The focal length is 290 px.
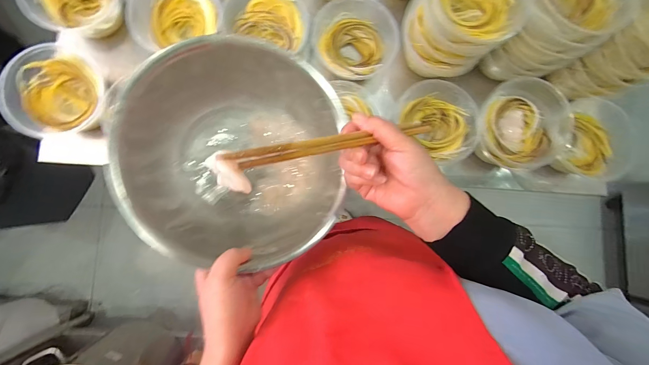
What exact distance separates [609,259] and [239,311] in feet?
6.793

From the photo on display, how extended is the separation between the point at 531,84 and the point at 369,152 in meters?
0.520

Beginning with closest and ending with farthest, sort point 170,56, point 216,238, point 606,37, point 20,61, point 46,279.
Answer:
point 170,56 → point 216,238 → point 606,37 → point 20,61 → point 46,279

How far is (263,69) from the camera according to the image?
0.396 m

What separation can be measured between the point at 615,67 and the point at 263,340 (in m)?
0.774

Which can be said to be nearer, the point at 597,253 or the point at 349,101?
the point at 349,101

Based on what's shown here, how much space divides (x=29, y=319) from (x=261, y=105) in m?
1.355

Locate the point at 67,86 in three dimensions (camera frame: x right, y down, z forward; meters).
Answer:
(-0.512, -0.192, 0.585)

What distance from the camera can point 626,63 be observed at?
1.773 ft

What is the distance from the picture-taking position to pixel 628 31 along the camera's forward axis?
1.750ft

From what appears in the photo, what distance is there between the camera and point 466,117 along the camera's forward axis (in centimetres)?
61.1

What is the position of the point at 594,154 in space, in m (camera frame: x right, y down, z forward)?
(0.594, -0.062, 0.646)

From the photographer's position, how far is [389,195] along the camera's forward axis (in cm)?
30.1

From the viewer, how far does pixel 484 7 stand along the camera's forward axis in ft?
1.659

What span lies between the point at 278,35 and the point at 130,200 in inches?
18.33

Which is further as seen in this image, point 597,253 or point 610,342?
point 597,253

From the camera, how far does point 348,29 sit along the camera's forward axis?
0.625m

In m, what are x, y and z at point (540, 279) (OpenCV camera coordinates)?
(0.214, 0.096, 0.291)

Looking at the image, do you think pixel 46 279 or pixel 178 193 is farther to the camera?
pixel 46 279

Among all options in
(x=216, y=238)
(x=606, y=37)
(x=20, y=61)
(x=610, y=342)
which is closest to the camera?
(x=610, y=342)

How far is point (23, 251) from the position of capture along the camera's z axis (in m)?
1.345

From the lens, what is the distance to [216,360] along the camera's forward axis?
0.299m

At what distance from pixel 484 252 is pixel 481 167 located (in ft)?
1.411
